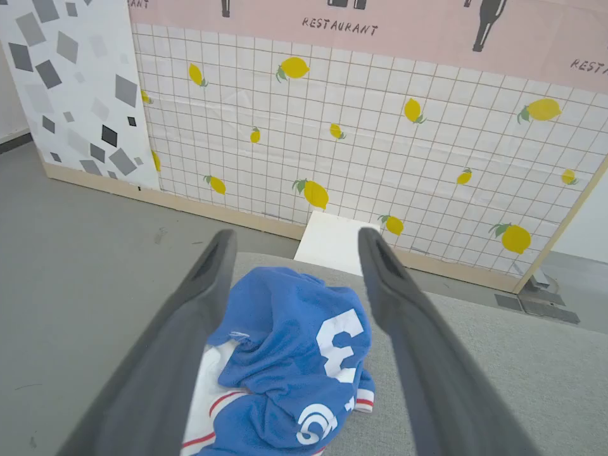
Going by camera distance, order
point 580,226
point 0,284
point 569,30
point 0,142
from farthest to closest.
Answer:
1. point 0,142
2. point 580,226
3. point 0,284
4. point 569,30

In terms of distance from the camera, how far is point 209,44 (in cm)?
76.6

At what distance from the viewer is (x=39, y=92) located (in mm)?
959

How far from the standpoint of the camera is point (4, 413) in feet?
1.922

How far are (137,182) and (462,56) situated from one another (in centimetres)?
108.4

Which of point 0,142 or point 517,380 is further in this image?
point 0,142

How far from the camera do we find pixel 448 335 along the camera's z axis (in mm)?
68

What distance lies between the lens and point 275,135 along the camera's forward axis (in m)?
0.879

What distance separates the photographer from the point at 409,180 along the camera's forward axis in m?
0.875

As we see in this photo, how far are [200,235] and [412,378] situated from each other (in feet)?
3.498

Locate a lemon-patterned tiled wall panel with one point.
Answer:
(387, 127)

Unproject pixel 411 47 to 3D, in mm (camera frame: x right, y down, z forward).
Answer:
(241, -405, 687)

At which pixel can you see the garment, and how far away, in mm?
[292,361], 306 mm

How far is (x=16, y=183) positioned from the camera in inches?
46.43

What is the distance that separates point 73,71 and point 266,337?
3.512ft

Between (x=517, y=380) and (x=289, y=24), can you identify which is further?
(x=289, y=24)

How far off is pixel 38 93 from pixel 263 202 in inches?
33.98

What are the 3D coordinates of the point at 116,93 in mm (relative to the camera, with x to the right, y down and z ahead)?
(-581, -419, 902)

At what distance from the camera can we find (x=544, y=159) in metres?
0.767
